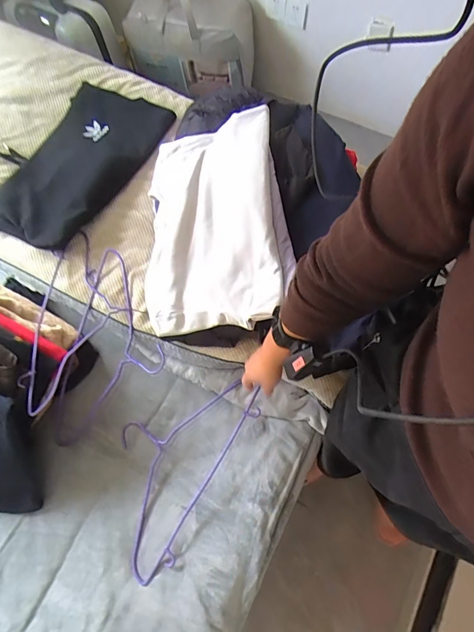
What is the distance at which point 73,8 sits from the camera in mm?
1395

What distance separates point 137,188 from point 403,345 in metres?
0.728

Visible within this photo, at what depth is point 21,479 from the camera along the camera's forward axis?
2.289 feet

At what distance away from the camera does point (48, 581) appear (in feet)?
2.363

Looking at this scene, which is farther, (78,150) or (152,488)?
(78,150)

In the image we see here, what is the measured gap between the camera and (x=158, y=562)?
0.717 metres

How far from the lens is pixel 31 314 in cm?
82.2

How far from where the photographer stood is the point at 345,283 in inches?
14.54

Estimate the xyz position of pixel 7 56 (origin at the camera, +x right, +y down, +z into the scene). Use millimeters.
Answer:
(-606, -685, 1017)

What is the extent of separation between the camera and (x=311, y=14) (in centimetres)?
152.3

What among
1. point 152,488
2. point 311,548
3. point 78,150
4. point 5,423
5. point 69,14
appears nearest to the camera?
point 5,423

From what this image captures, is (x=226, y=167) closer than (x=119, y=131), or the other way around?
(x=226, y=167)

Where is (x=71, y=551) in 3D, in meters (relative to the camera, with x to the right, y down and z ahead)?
(-0.324, 0.461, 0.737)

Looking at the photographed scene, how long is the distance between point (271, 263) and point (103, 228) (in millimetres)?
439

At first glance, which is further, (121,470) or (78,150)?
(78,150)

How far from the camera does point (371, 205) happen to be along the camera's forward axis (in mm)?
298

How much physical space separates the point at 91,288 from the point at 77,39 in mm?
1070

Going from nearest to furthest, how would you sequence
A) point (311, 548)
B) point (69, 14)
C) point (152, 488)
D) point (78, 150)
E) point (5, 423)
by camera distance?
point (5, 423) → point (152, 488) → point (78, 150) → point (311, 548) → point (69, 14)

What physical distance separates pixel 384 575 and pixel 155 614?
27.40 inches

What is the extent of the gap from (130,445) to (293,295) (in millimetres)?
556

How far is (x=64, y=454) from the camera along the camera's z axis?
0.806 m

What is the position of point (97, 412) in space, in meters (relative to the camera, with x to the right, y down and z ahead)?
(-0.306, 0.212, 0.833)

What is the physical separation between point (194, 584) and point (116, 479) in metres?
0.251
